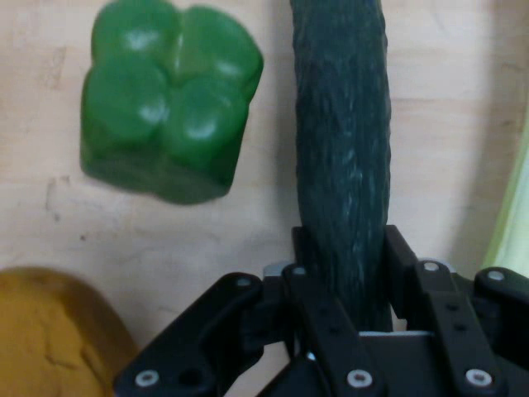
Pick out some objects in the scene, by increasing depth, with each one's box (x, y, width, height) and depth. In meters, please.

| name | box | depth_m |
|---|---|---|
| green bell pepper | [80, 0, 183, 203] | 0.165 |
| brown potato | [0, 268, 137, 129] | 0.173 |

